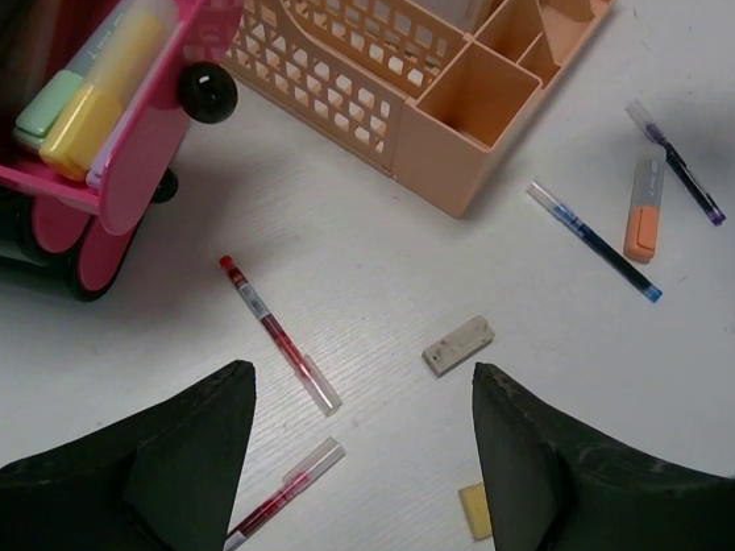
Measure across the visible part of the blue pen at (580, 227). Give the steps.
Actual size: about 14.0 cm
Edges: (531, 185), (659, 297)
Apparent size = sqrt((659 - 531)^2 + (297 - 185)^2) = 170 px
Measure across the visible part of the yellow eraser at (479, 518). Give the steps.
Actual size: about 3.3 cm
Edges: (470, 487), (485, 538)
Apparent size = sqrt((485 - 470)^2 + (538 - 487)^2) = 53 px
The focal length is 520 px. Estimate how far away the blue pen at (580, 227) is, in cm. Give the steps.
Distance = focal length * actual size / apparent size = 520 * 14.0 / 170 = 42.8 cm
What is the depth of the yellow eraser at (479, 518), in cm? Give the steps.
Distance = focal length * actual size / apparent size = 520 * 3.3 / 53 = 32.4 cm
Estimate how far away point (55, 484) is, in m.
0.06
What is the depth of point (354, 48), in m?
0.46
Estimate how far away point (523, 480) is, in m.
0.09
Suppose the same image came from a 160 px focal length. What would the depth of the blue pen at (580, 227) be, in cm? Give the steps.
Distance = focal length * actual size / apparent size = 160 * 14.0 / 170 = 13.2 cm
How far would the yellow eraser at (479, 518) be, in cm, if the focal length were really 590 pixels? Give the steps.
Distance = focal length * actual size / apparent size = 590 * 3.3 / 53 = 36.7 cm
